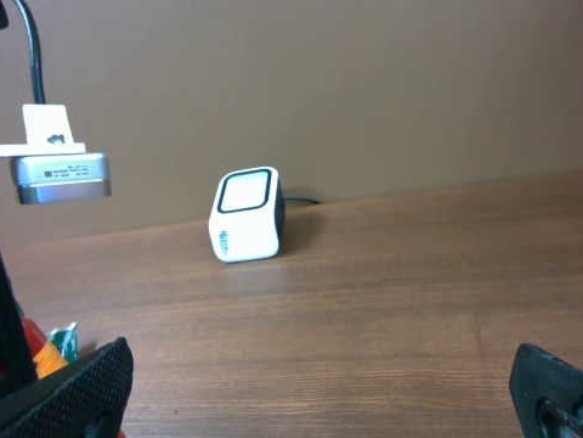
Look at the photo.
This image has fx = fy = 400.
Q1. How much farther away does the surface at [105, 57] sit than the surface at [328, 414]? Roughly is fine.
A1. 299 millimeters.

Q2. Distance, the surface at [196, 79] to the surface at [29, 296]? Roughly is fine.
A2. Around 385 millimeters.

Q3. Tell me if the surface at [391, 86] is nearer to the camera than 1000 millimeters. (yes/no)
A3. Yes.

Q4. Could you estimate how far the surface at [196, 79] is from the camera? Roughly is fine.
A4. Looks like 580 millimeters.

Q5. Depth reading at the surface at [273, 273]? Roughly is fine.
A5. Roughly 482 millimeters.

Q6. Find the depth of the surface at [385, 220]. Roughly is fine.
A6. About 533 millimeters.

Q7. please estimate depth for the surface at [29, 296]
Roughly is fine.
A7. I'd say 580 millimeters.

